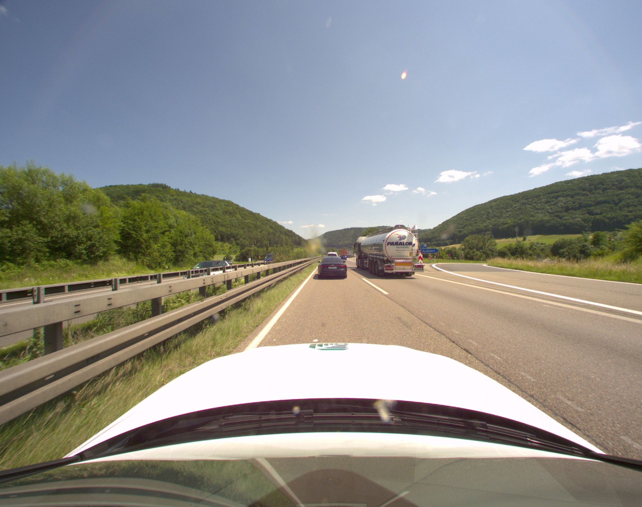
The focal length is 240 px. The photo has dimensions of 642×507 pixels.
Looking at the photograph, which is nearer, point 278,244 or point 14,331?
point 14,331

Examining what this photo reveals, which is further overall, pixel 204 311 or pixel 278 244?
pixel 278 244

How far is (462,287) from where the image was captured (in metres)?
10.3

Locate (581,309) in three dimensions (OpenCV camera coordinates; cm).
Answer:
(658, 145, 618)

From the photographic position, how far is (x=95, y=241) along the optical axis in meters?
25.8

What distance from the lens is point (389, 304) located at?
7.21m

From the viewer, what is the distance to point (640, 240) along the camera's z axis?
75.7 ft

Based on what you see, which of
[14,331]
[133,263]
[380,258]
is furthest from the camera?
[133,263]

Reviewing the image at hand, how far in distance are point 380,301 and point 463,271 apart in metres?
15.0

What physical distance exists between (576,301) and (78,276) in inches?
1334

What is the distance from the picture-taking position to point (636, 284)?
10.8 m

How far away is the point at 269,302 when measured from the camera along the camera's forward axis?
23.4 ft

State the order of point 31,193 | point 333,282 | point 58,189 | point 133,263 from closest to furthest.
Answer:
point 333,282
point 31,193
point 58,189
point 133,263

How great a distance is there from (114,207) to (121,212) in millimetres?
987

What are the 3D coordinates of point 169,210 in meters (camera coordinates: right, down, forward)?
(-26.00, -6.91, 40.14)

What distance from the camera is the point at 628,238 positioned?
23.9m

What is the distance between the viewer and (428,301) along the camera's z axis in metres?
7.41

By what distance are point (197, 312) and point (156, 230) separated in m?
40.1

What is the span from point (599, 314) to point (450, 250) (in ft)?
163

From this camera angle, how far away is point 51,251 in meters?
24.3

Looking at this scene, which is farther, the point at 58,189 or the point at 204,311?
the point at 58,189

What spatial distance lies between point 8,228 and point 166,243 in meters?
15.1

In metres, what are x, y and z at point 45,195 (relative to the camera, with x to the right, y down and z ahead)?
(-25.18, -4.99, 21.63)
